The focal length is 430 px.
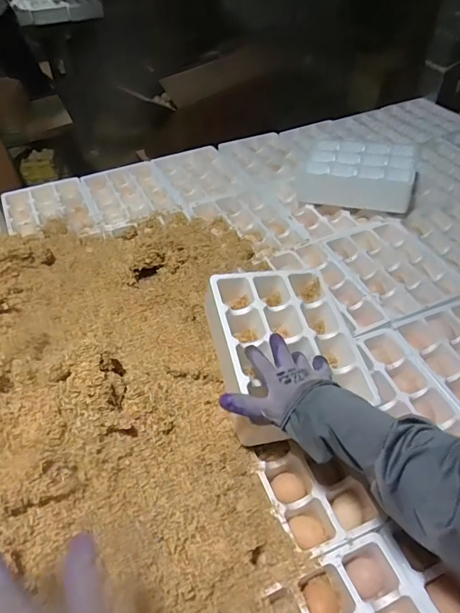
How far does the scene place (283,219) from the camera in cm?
94.2

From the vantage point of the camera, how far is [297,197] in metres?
0.988

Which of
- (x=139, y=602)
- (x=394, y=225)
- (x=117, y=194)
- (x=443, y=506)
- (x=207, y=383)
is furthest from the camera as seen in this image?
(x=117, y=194)

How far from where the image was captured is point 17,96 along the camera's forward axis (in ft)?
5.419

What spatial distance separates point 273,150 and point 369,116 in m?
0.331

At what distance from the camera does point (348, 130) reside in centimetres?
124.1

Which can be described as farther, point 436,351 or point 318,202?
point 318,202

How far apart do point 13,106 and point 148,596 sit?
1796 millimetres

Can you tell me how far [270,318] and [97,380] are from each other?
28.6cm

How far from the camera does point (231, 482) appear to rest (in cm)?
54.3

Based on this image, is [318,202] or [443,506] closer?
[443,506]

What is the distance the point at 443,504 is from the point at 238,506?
250 millimetres

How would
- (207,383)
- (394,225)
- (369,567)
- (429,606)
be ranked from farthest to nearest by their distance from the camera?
(394,225)
(207,383)
(369,567)
(429,606)

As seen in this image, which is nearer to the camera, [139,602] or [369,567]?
[139,602]

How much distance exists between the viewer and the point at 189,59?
2.175 m

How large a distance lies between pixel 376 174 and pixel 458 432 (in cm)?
54.0

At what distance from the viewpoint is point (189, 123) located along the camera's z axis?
73.19 inches

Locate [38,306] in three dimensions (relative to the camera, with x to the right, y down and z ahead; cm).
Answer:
(-31.3, 0.1, 70.9)

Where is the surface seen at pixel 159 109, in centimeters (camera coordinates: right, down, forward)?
(-30.2, -84.3, 185.3)

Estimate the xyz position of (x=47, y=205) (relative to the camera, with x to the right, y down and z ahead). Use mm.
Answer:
(-422, -234, 1001)

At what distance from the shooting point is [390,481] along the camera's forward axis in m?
0.384

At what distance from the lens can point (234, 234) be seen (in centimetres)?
90.5

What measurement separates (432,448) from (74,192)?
0.936 meters
